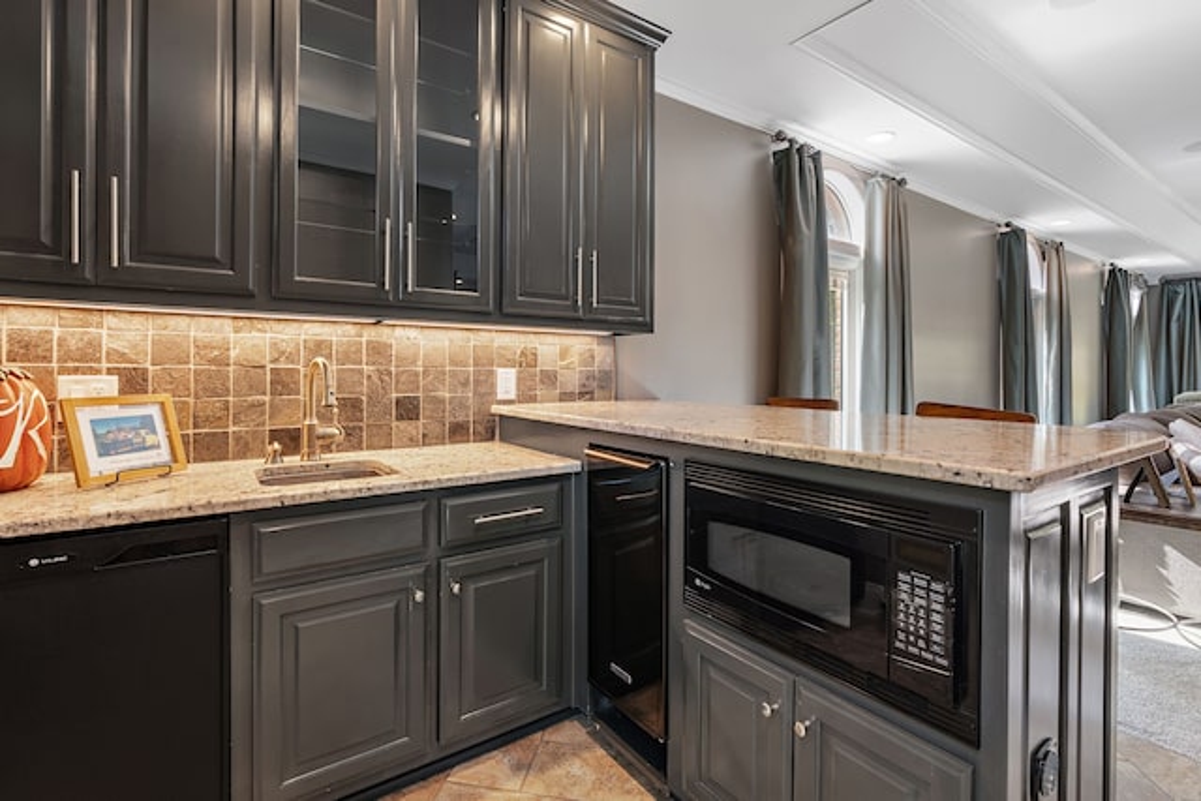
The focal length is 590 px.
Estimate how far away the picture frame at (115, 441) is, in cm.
160.7
